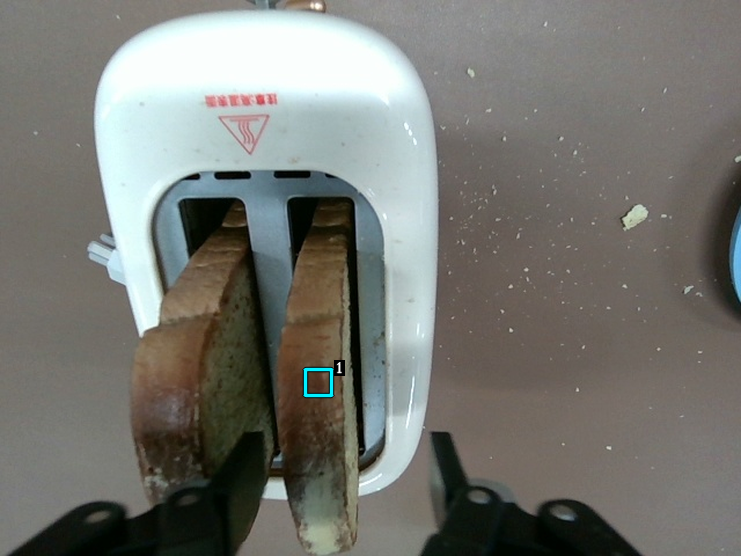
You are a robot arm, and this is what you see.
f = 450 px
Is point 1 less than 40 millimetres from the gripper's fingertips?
no
